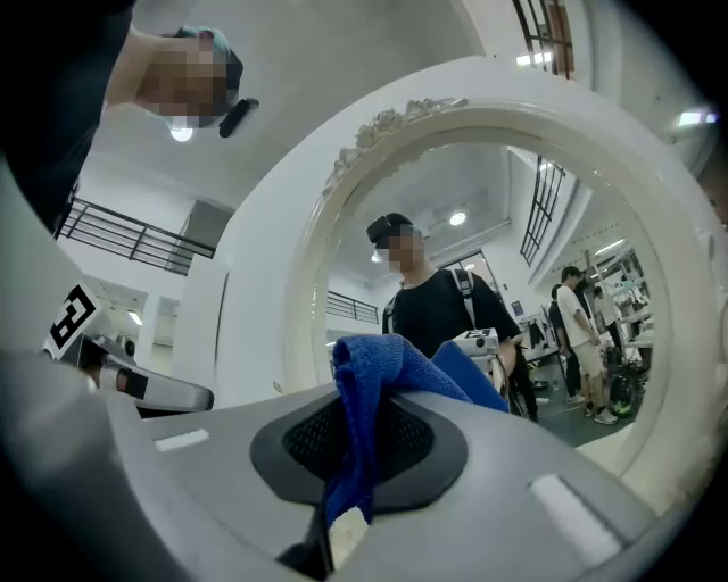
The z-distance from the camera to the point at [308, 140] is 77 cm.
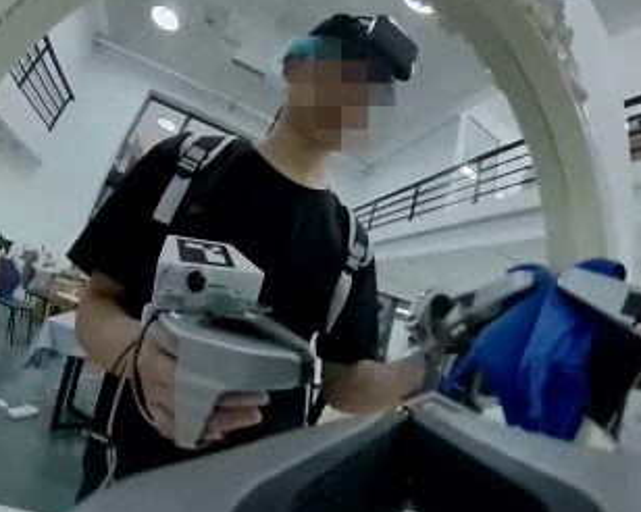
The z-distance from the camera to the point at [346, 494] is 7 cm.
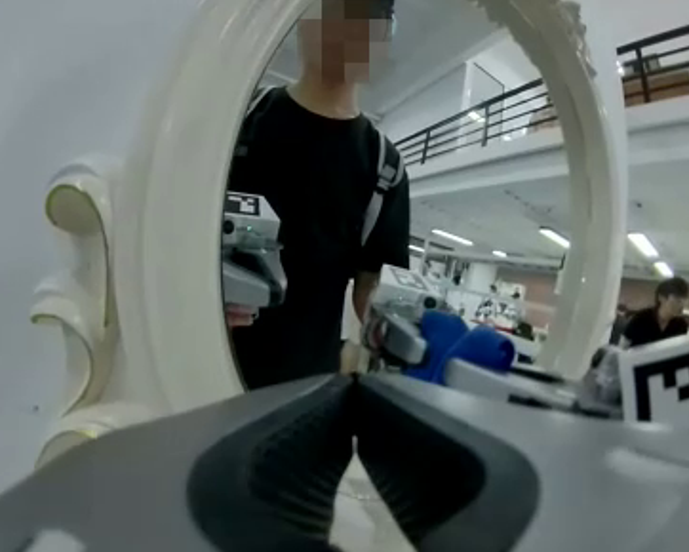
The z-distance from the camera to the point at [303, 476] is 8 cm.
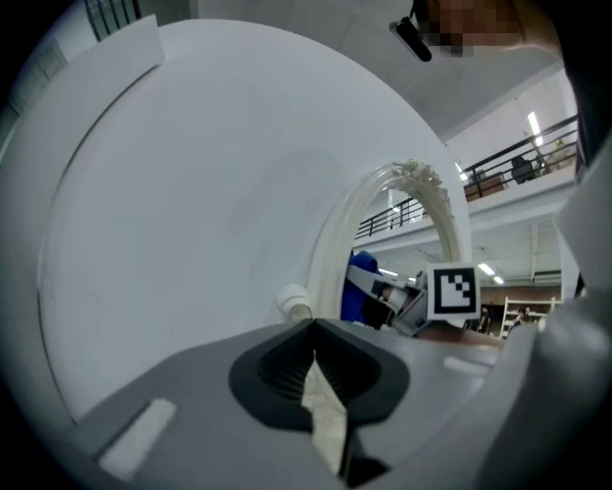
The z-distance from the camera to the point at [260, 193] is 26 cm.
